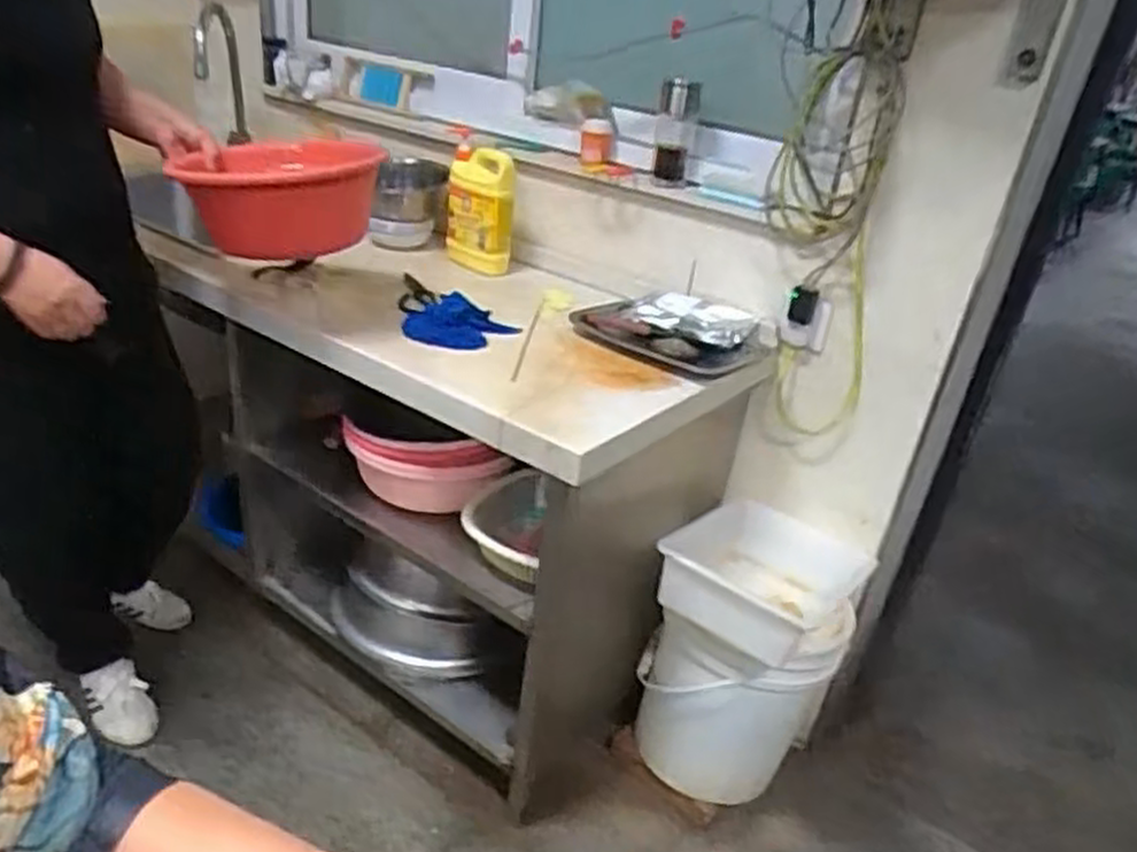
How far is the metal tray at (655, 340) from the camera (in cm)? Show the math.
Edge pixels: (578, 309), (758, 354)
Physical span ≈ 31.8 cm
Apparent span = √((758 − 578)² + (354 − 309)²) = 186 px
Focal length ≈ 880 px
Distance from the camera = focal length × physical span / apparent span = 880 × 31.8 / 186 = 150.5 cm
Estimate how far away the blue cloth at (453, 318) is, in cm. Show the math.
Edge pixels: (402, 308), (520, 332)
Physical span ≈ 19.8 cm
Apparent span = √((520 − 402)² + (332 − 308)²) = 120 px
Distance from the camera = focal length × physical span / apparent span = 880 × 19.8 / 120 = 145.2 cm
